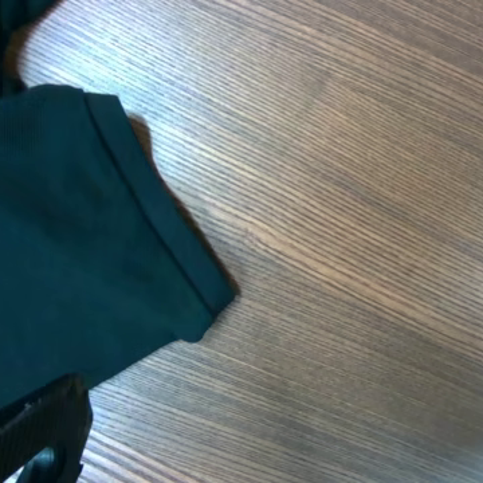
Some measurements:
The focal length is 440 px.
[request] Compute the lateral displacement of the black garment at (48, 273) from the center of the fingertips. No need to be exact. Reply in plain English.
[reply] Close to 5 inches to the left.
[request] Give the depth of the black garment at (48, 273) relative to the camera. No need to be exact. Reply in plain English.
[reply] I'd estimate 8 inches.
